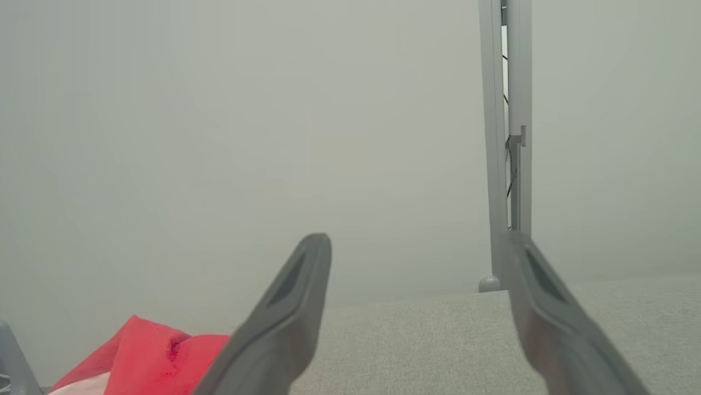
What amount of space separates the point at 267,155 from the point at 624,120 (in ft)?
1.87

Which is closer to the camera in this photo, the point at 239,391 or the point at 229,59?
the point at 239,391

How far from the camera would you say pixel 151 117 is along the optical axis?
72.9cm

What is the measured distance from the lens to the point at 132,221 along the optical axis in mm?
792

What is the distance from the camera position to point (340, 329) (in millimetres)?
436

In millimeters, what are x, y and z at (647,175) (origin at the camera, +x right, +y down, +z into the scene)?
(483, -38, 631)

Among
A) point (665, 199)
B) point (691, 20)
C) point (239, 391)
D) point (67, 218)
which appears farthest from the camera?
point (67, 218)

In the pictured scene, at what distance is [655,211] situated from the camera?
645 mm

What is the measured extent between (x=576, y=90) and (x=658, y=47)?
0.439 ft

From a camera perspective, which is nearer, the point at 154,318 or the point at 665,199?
the point at 665,199

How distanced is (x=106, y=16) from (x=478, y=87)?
1.845 ft

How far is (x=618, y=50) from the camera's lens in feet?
1.93

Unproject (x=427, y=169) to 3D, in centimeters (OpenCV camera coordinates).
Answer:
(12.4, -4.4, 68.5)

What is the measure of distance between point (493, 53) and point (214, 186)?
49.3cm

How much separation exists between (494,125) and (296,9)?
340 millimetres

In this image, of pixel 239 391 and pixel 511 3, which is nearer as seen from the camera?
pixel 239 391

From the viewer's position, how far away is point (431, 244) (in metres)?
0.72

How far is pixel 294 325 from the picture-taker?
7.8 cm

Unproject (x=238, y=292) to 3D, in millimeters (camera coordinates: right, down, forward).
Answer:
(-198, 173, 806)

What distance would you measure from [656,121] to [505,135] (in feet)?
0.79

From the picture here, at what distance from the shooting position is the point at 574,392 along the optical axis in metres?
0.06

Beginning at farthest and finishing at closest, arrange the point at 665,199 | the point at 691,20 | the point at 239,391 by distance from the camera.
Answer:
the point at 665,199 → the point at 691,20 → the point at 239,391

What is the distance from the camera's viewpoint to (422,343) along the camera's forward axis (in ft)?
1.22
